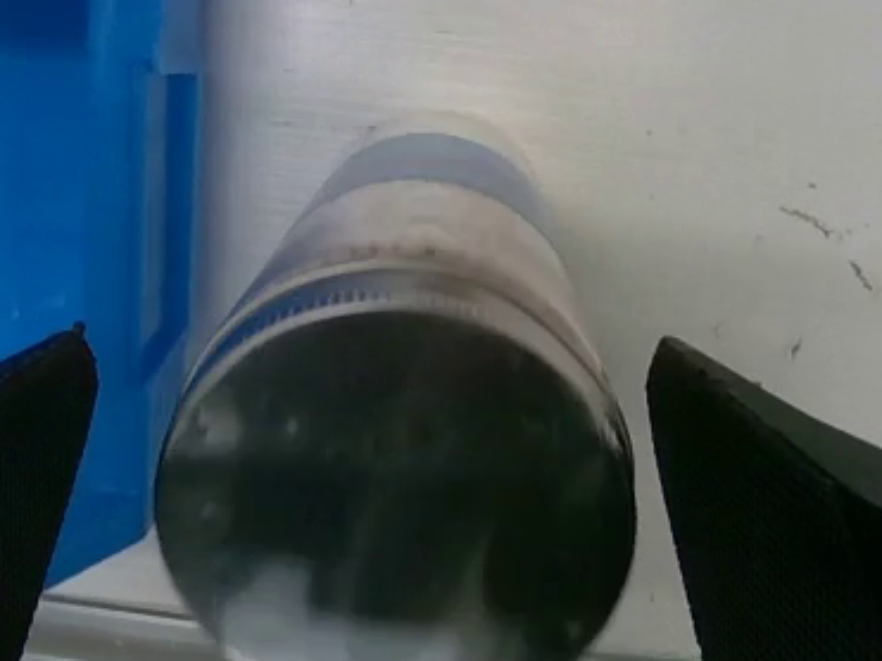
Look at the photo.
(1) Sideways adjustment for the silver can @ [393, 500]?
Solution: 0.5 cm right, roughly.
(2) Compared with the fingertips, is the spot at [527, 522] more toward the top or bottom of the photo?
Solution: The spot at [527, 522] is closer to the bottom edge than the fingertips.
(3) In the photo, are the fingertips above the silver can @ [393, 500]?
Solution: Yes.
